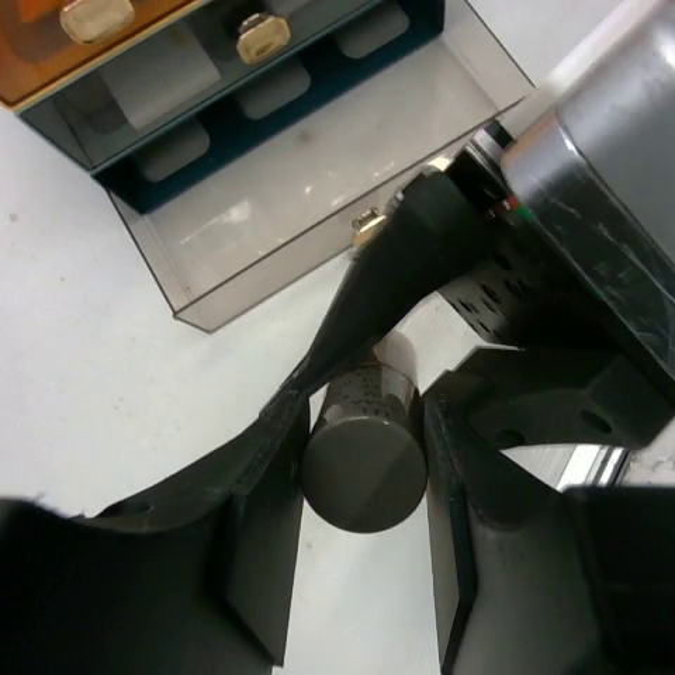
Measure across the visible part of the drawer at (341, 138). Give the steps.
Actual size ≈ 37.8 cm
Endpoints: (150, 265), (494, 38)
Apparent size = √((494 − 150)² + (265 − 38)²) = 412 px
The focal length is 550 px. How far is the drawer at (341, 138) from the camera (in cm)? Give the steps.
Depth = focal length × actual size / apparent size = 550 × 37.8 / 412 = 50.5 cm
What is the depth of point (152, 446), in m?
0.451
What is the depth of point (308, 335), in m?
0.462
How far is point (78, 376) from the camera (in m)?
0.467
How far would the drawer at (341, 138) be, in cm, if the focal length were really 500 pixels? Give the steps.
Depth = focal length × actual size / apparent size = 500 × 37.8 / 412 = 45.9 cm
